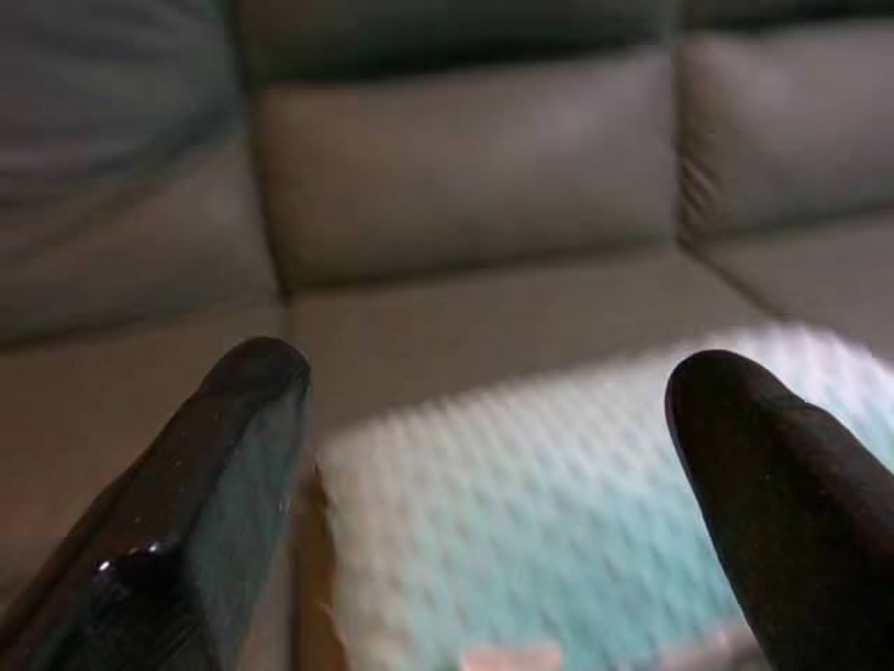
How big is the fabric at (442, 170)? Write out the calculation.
Actual size ≈ 58.3 cm
Edge pixels: (269, 189), (671, 147)
Size in pixels = √((671 − 269)² + (189 − 147)²) = 404 px
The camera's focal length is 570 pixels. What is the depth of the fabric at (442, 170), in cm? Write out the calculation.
Depth = focal length × actual size / size in pixels = 570 × 58.3 / 404 = 82.3 cm
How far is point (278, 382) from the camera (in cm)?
8.3
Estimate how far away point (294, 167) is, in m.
0.799
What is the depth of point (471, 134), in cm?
80.0
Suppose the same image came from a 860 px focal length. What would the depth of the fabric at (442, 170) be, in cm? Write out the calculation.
Depth = focal length × actual size / size in pixels = 860 × 58.3 / 404 = 124.1 cm
